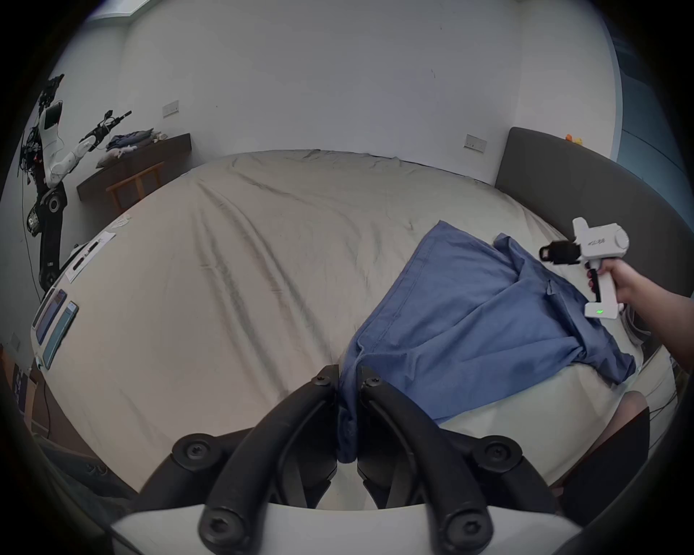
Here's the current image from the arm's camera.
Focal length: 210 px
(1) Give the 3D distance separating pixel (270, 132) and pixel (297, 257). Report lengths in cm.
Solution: 123.2
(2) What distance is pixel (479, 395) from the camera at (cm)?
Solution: 16.6
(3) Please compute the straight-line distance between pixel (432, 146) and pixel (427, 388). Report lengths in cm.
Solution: 142.7
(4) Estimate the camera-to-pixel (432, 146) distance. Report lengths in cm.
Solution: 109.7
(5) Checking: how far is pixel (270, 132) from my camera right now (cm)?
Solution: 104.3
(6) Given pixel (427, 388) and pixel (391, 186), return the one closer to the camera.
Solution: pixel (427, 388)
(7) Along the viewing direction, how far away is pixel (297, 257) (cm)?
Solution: 31.2
